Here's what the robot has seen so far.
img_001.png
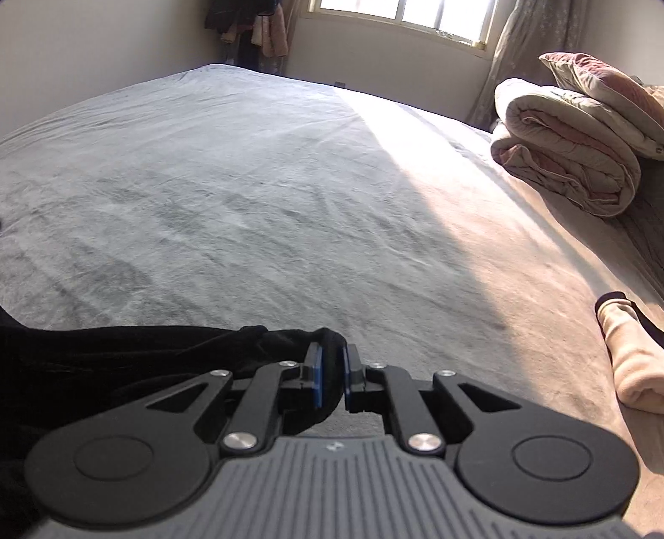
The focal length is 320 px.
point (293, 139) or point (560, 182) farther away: point (560, 182)
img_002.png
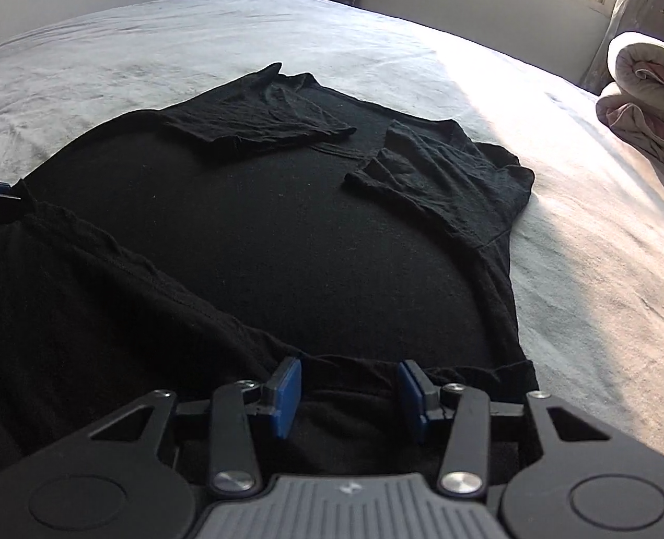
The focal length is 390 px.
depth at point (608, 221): 320mm
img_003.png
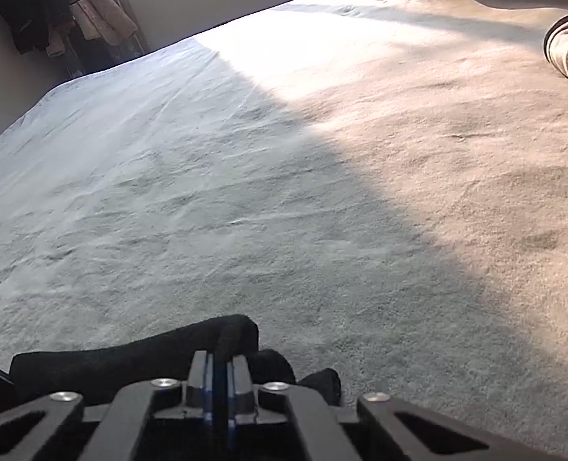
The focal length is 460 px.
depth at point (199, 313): 257mm
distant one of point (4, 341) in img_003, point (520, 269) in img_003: point (4, 341) in img_003
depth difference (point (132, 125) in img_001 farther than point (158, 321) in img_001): 356mm
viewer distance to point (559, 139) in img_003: 271mm
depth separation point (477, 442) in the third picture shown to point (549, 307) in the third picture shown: 107mm
